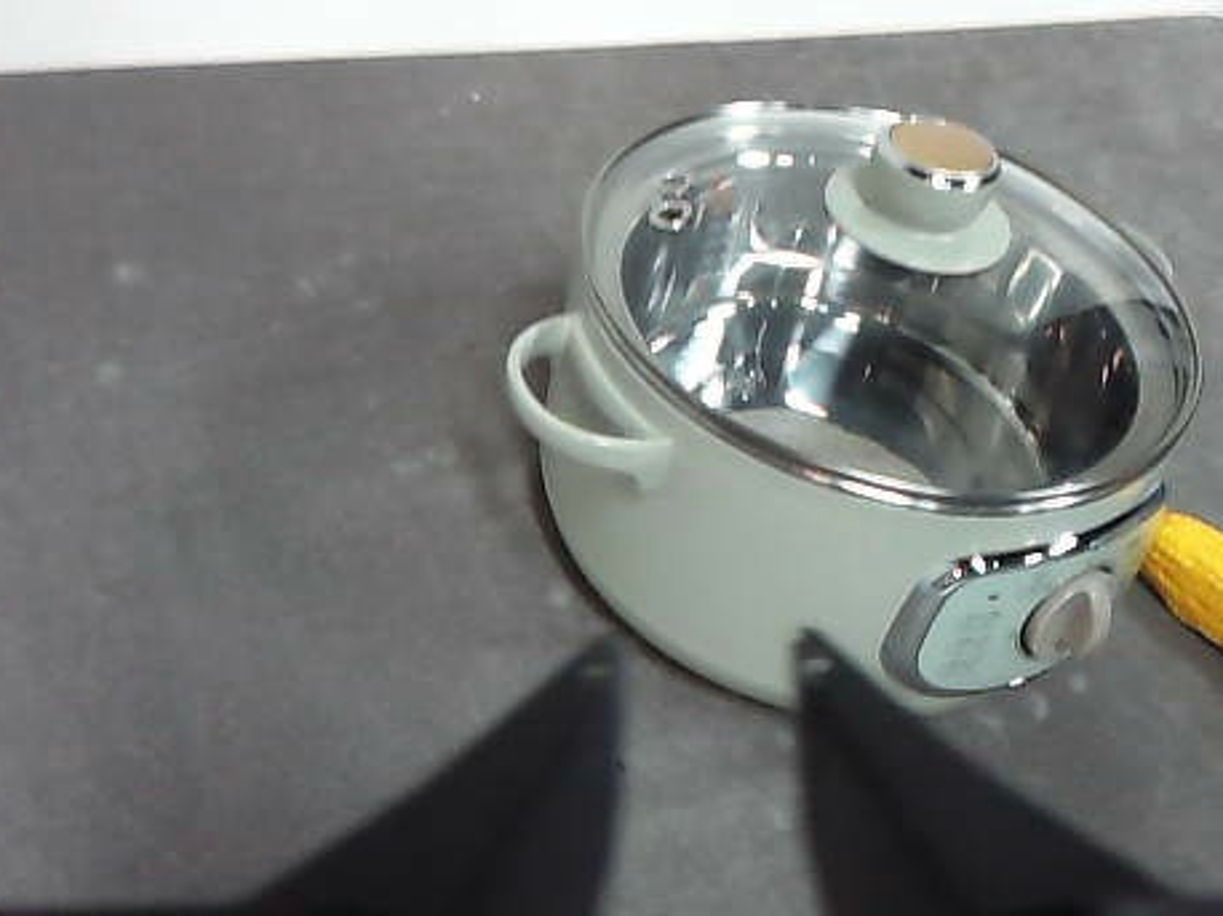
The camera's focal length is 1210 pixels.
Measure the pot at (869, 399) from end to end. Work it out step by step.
True size: about 22.2 cm
Endpoints: (577, 269), (1141, 556)
Size in pixels = sqrt((1141 - 577)^2 + (556 - 269)^2) = 633 px
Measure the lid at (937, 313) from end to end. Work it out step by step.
True size: about 23.6 cm
Endpoints: (591, 266), (1194, 348)
Size in pixels = sqrt((1194 - 591)^2 + (348 - 266)^2) = 609 px
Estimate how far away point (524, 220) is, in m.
0.681
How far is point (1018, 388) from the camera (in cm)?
54.5
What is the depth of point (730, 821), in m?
0.436
